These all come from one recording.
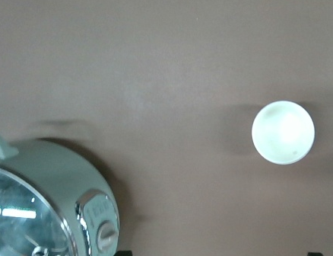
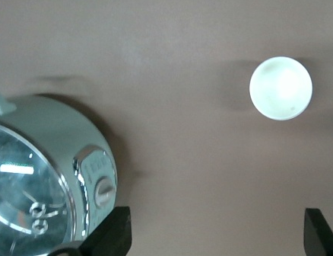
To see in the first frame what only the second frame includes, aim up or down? down
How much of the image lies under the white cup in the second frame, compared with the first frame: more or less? more
